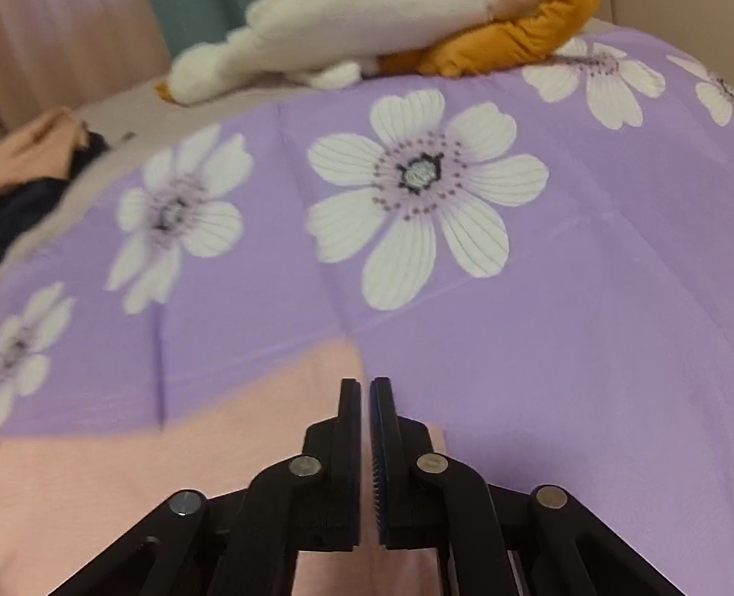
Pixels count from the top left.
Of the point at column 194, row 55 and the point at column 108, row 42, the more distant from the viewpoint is the point at column 108, row 42.
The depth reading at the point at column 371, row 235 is 33 centimetres.
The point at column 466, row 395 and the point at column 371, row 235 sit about 16 centimetres from each other.
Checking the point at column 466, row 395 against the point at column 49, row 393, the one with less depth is the point at column 466, row 395.
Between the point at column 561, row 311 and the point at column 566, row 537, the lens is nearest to the point at column 566, row 537.
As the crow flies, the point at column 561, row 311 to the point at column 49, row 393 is 50 centimetres.
